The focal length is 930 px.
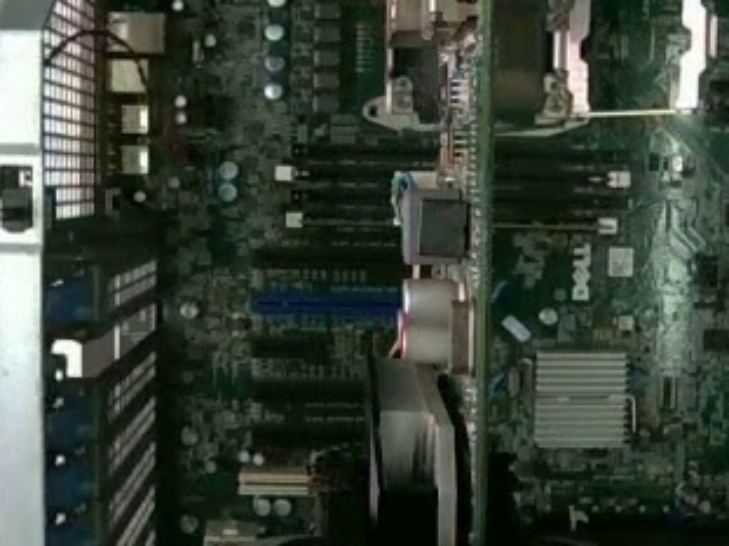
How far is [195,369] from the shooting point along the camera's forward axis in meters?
0.429

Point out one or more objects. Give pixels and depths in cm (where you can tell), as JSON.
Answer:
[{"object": "small silver heatsink", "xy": [580, 397], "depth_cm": 42.8}, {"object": "gpu", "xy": [474, 235]}]

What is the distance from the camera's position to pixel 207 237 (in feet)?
1.386

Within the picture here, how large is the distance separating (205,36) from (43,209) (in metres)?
0.166

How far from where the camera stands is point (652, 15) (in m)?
0.414

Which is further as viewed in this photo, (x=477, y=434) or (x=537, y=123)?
(x=537, y=123)

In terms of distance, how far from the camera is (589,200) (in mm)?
420

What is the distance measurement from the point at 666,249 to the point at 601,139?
0.195 ft

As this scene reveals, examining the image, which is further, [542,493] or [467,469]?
[542,493]

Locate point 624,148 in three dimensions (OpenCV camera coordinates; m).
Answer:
(0.119, -0.057, 0.419)

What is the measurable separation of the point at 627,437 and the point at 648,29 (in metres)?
0.187

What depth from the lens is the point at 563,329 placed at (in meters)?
0.428

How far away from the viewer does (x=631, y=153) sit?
0.419 metres

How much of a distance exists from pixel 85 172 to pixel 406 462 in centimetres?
27.3

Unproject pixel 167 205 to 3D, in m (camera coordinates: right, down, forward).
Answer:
(-0.090, -0.031, 0.419)

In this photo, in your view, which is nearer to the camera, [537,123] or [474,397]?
[474,397]

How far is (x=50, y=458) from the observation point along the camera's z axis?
0.318 metres

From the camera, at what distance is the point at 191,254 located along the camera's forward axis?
423 mm
